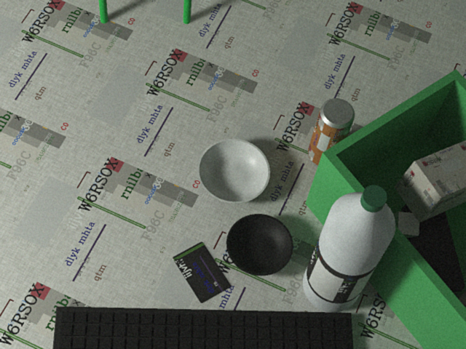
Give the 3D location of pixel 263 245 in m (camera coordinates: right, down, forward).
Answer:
(0.048, 0.109, 1.404)

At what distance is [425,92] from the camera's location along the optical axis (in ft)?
4.448

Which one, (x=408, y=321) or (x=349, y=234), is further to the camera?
(x=408, y=321)

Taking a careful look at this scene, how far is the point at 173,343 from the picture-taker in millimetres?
1309

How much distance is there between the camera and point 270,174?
1466 millimetres

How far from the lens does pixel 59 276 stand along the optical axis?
1.360 metres

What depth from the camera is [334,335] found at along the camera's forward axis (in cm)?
133.6

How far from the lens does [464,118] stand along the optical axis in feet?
4.599

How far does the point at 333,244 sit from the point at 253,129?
1.228ft

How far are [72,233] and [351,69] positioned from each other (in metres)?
0.554

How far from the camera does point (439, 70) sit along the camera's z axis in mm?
1583

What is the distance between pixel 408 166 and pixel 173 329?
47.2 cm

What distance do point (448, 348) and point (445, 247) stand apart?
0.554 ft

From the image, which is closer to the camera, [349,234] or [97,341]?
[349,234]

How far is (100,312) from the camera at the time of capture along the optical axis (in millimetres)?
1326

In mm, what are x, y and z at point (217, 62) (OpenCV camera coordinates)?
(-27, -191, 1556)
